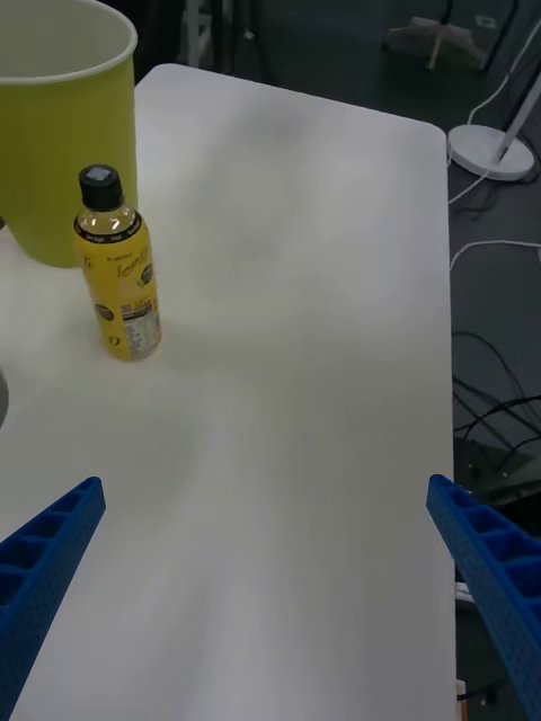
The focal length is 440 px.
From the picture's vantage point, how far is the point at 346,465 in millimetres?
444

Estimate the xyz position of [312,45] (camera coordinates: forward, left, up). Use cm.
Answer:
(299.0, -29.6, 216.6)

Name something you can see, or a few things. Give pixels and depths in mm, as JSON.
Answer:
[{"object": "bottle", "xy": [121, 286], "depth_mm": 389}, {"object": "green bin", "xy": [68, 145], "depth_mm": 421}]

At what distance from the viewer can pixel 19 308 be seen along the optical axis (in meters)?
0.51

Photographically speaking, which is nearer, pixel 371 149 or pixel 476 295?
pixel 371 149

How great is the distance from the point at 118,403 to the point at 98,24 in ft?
1.34

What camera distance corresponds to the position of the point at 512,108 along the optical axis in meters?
2.77

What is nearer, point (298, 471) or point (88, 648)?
point (88, 648)

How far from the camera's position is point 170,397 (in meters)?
0.46

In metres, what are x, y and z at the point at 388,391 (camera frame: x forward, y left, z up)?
(0.503, -0.135, -0.033)

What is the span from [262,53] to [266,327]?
2.89m

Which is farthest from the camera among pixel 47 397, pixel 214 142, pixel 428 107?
pixel 428 107

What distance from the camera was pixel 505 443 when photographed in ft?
4.51

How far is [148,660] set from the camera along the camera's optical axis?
33.2cm

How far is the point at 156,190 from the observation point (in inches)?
26.03

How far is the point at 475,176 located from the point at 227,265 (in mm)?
2200

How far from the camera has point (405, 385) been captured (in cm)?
51.1

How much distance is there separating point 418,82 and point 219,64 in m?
1.79
